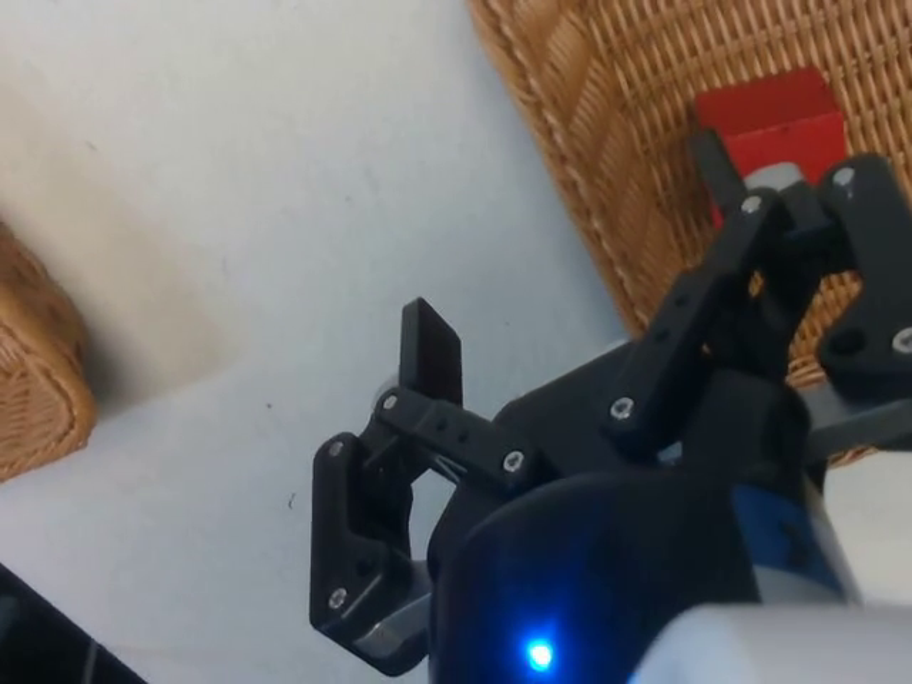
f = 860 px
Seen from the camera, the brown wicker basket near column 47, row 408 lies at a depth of 46.9 centimetres.
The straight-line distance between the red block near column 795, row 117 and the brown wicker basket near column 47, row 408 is 39.2 centimetres.
